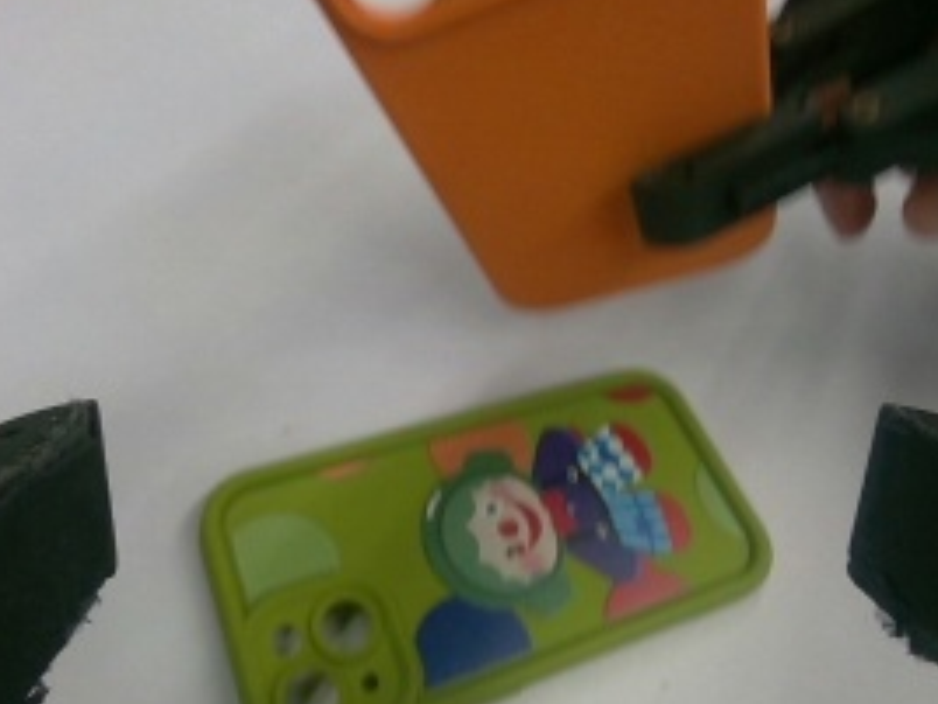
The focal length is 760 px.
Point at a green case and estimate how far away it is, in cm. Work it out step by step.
Position in the image: (453, 555)
Opposite edges: (424, 425), (528, 682)
Size in the image = sqrt((528 - 424)^2 + (682 - 425)^2) = 277 px
Physical size: about 7.3 cm
Depth = focal length * physical size / size in the image = 760 * 7.3 / 277 = 20.0 cm
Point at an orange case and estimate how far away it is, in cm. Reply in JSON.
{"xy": [568, 68], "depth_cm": 14.5}
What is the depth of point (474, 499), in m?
0.21
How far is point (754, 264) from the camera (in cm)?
29.5
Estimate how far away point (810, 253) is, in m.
0.30
